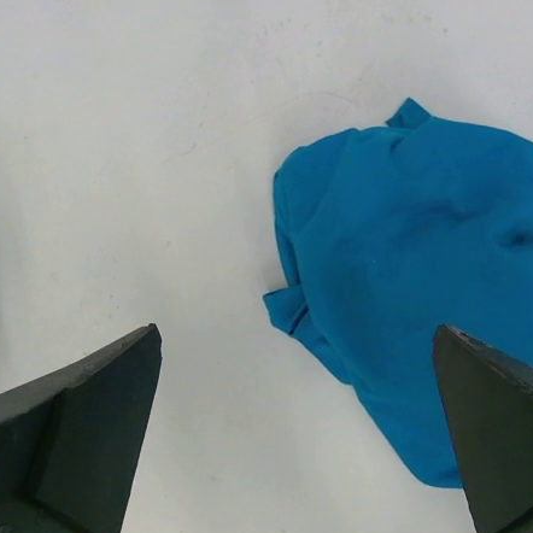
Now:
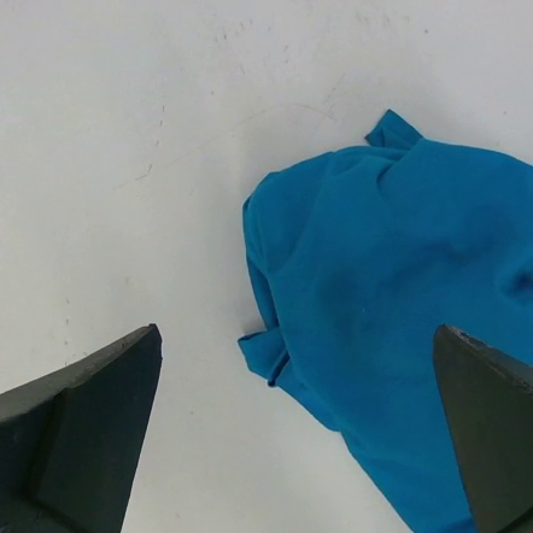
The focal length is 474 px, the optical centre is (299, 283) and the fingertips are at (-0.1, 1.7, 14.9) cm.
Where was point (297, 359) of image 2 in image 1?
[316, 313]
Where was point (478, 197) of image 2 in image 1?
[479, 166]
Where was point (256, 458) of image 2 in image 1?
[272, 404]
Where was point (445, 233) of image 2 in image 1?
[448, 196]
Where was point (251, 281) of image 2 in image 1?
[277, 243]
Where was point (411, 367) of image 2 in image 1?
[416, 313]
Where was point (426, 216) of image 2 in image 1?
[432, 181]
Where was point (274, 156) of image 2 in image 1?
[303, 136]
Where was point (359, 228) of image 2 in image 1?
[373, 190]
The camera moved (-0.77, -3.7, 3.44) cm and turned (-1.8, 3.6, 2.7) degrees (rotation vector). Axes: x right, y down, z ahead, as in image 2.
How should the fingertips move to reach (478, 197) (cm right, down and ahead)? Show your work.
Same point in image 1: (479, 166)
Lens distortion: small
Without the rotation = (479, 166) rotated by (1.8, -3.6, -2.7) degrees = (441, 145)
Parallax in y = 145 - 197 = -52 px
Pixels from centre = 145 - 283 = -138 px
Depth = (focal length · move down - pixels from centre · move ahead) / parallax = (474 · (-3.7) - (-138) · 3.44) / (-52) = (-1753.8 - (-474.72)) / (-52) = -1279.08 / (-52) = 24.6 cm
Right of the camera = (x - centre x) · depth / focal length = (478 - 299) · 24.6 / 474 = 9.3 cm
Down from the camera = (y - centre y) · depth / focal length = (197 - 283) · 24.6 / 474 = -4.5 cm
From the fingertips = (right, down, depth) - fingertips = (9.3, -4.5, 24.6) - (-0.1, 1.7, 14.9) = (9.4, -6.2, 9.7) cm
Would closing now pinch that exact spot? no
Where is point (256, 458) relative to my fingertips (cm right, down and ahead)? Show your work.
Same point in image 1: (272, 404)
Lens distortion: small
Without the rotation = (272, 404) rotated by (1.8, -3.6, -2.7) degrees = (248, 391)
Parallax in y = 391 - 458 = -67 px
Pixels from centre = 391 - 283 = 108 px
Depth = (focal length · move down - pixels from centre · move ahead) / parallax = (474 · (-3.7) - 108 · 3.44) / (-67) = (-1753.8 - 371.52) / (-67) = -2125.32 / (-67) = 31.7 cm
Right of the camera = (x - centre x) · depth / focal length = (256 - 299) · 31.7 / 474 = -2.9 cm
Down from the camera = (y - centre y) · depth / focal length = (458 - 283) · 31.7 / 474 = 11.7 cm
From the fingertips = (right, down, depth) - fingertips = (-2.9, 11.7, 31.7) - (-0.1, 1.7, 14.9) = (-2.8, 10.0, 16.8) cm
Would closing now pinch that exact spot? no
